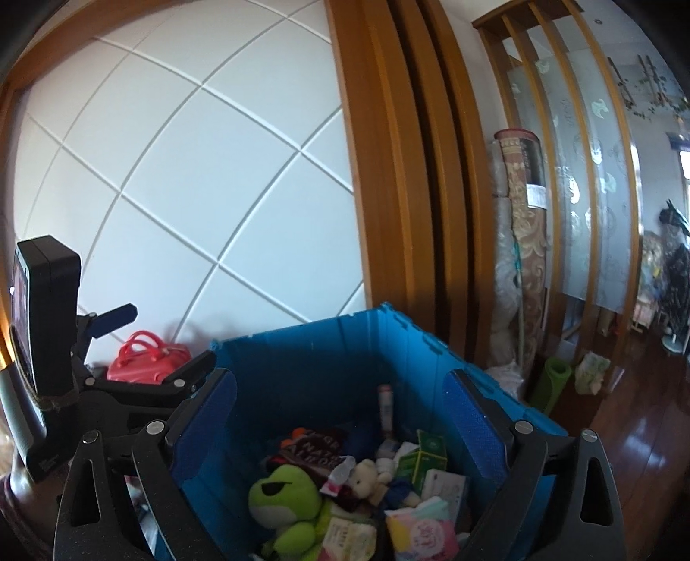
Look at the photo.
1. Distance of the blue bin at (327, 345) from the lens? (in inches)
Roughly 23.6 in.
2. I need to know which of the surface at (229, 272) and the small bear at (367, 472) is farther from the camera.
The surface at (229, 272).
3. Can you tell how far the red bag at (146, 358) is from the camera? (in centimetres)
Roughly 60.3 cm.
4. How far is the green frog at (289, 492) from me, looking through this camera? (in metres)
Roughly 0.283 m.
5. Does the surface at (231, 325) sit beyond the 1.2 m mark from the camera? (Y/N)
N.
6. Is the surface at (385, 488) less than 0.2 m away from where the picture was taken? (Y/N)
N.
